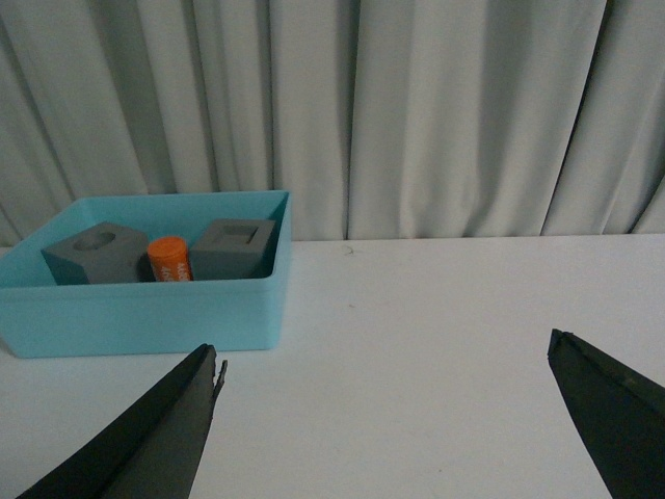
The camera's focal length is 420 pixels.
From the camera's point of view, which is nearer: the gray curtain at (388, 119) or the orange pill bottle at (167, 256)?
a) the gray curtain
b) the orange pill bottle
b
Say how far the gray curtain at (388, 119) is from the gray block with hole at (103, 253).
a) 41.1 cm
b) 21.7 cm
a
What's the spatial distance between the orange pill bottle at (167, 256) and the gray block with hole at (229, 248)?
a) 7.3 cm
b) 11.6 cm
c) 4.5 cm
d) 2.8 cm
a
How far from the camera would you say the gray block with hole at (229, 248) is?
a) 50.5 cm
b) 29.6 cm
a
